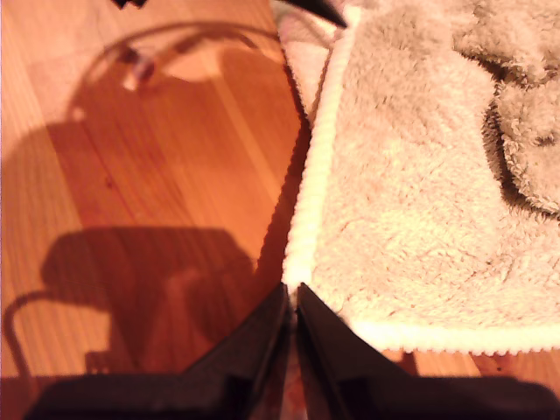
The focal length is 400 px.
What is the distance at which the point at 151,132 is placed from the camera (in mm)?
209

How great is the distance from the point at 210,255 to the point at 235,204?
0.029 metres

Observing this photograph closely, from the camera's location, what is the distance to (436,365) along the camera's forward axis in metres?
0.189

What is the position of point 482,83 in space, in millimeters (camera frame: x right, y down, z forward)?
(102, -66, 208)

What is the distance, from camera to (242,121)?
220mm

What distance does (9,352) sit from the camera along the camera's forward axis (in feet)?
0.542

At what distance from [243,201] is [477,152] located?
11.4 cm

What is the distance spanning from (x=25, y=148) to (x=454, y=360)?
0.232 metres

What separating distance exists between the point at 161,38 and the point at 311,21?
0.087m

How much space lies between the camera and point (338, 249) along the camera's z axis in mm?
169

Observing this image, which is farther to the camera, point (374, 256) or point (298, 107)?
point (298, 107)

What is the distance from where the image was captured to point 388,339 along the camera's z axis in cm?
15.6

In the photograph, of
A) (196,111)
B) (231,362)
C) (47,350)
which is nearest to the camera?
(231,362)

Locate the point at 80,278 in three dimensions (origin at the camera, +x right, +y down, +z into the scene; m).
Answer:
(-0.092, 0.031, 0.180)

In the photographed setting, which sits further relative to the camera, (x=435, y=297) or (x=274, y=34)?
(x=274, y=34)

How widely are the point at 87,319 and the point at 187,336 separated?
43 millimetres

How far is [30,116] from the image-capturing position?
20.2 centimetres

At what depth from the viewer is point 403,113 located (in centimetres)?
18.4

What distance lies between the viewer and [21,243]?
0.593ft

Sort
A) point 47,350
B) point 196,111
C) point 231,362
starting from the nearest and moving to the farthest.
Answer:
point 231,362
point 47,350
point 196,111

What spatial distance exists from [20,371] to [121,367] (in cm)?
4.0

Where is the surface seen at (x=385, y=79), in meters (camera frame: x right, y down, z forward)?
(0.048, -0.063, 0.191)

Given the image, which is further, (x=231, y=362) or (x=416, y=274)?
(x=416, y=274)
